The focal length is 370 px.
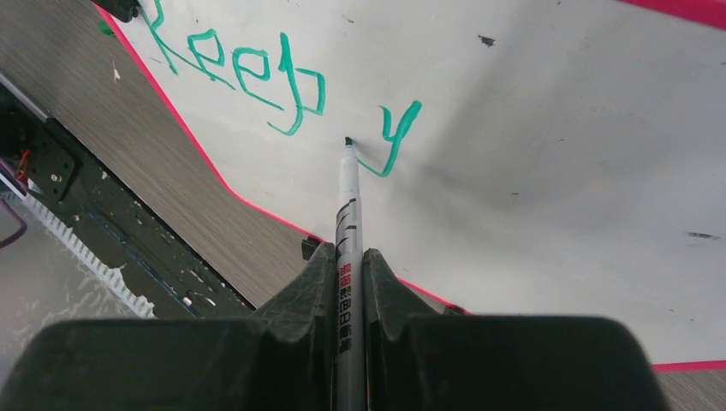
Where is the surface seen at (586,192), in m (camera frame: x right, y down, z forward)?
(0.083, -0.006, 0.133)

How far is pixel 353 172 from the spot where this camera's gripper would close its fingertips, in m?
0.035

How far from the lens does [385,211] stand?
225mm

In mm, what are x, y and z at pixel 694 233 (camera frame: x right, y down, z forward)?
(115, 8, 125)

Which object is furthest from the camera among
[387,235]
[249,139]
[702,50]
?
[387,235]

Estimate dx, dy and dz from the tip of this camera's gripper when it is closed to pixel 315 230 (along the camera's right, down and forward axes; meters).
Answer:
(-0.035, 0.000, 0.178)

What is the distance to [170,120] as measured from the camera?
39.3cm

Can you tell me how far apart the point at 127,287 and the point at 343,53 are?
456 millimetres

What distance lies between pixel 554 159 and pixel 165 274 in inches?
17.26

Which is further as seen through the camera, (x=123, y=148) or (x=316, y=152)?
(x=123, y=148)

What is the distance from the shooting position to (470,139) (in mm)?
139

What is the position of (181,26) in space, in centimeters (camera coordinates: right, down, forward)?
(-7.7, -8.0, 15.9)

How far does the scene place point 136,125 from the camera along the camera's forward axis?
40.9cm

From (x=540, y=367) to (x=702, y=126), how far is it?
102mm

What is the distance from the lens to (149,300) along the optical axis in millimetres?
451

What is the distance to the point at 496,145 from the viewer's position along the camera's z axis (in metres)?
0.135

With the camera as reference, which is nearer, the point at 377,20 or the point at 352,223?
the point at 377,20

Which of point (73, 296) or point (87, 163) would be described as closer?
point (87, 163)

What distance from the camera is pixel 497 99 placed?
11.8 centimetres

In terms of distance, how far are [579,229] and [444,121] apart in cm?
7.4

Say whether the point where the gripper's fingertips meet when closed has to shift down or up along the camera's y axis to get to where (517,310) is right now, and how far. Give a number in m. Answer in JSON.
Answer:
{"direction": "down", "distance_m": 0.052}

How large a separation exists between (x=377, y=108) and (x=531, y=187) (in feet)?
0.224

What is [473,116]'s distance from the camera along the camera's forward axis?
128mm

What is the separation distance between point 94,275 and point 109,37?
0.289 metres

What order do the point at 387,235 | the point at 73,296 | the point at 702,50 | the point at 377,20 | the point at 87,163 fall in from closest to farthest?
the point at 702,50, the point at 377,20, the point at 387,235, the point at 87,163, the point at 73,296

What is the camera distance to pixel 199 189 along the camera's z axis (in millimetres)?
401

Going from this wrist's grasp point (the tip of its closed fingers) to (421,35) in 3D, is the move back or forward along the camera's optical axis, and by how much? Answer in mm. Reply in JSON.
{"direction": "back", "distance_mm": 37}
